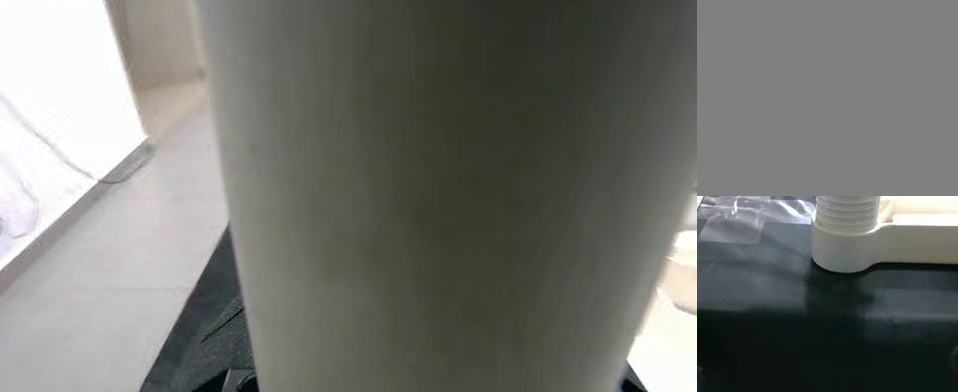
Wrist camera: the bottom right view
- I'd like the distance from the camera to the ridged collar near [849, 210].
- 12.3 inches
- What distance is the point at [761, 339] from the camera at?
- 11.1 inches
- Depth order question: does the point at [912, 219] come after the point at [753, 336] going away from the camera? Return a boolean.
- true
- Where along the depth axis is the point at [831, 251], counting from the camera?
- 12.7 inches
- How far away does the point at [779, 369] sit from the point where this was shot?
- 11.4 inches
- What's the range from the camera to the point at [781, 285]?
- 12.1 inches
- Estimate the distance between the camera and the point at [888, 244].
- 13.0 inches
